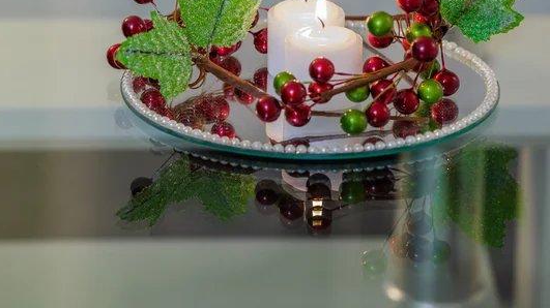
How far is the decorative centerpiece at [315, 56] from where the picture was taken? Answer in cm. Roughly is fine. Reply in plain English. The decorative centerpiece at [315, 56] appears at a camera distance of 97 cm.
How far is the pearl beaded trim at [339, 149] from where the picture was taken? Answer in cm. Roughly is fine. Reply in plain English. The pearl beaded trim at [339, 149] appears at a camera distance of 93 cm.
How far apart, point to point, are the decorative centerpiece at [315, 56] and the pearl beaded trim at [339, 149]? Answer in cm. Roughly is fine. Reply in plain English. The distance of the decorative centerpiece at [315, 56] from the pearl beaded trim at [339, 149] is about 7 cm.
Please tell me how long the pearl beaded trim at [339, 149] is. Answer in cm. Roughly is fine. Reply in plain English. The physical length of the pearl beaded trim at [339, 149] comes to roughly 22 cm.
